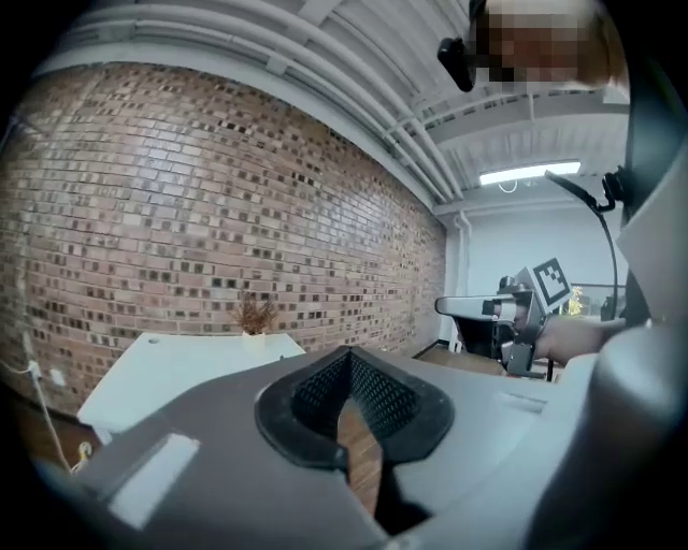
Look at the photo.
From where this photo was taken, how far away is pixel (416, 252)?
203.3 centimeters
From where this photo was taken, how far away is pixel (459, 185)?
235.0 centimeters
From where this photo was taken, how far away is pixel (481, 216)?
233.2 centimeters
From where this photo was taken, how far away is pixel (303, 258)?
101.6 centimeters
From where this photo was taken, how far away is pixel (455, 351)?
236.4 centimeters
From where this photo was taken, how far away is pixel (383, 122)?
114.4 centimeters
